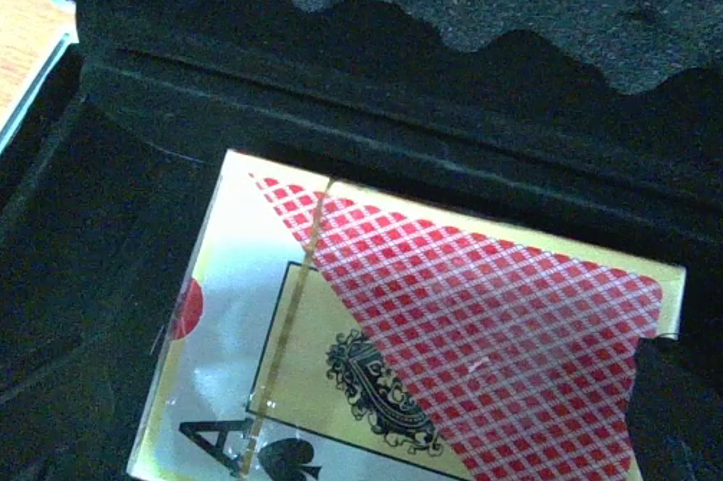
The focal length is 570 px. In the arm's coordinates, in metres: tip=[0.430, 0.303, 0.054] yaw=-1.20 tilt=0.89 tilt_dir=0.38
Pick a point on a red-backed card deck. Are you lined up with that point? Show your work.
Red-backed card deck: at (444, 358)
Spot straight below the gripper: (365, 372)
Offset right in the picture ≈ 0.014 m
Offset up in the picture ≈ 0.003 m
Picture right, in the arm's axes = (cos(yaw), sin(yaw)) = (cos(-1.20), sin(-1.20)) = (0.362, -0.932)
Picture up, in the arm's axes = (-sin(yaw), cos(yaw)) = (0.932, 0.362)
Move = offset right × picture right + offset up × picture up = 0.014 × (0.362, -0.932) + 0.003 × (0.932, 0.362) = (0.008, -0.012) m
New position = tip + move = (0.430, 0.303) + (0.008, -0.012) = (0.438, 0.291) m
Distance to move = √(0.008² + (-0.012)²) = 0.014 m
Lined up (within 0.02 m)? 0.014 < 0.02, so yes
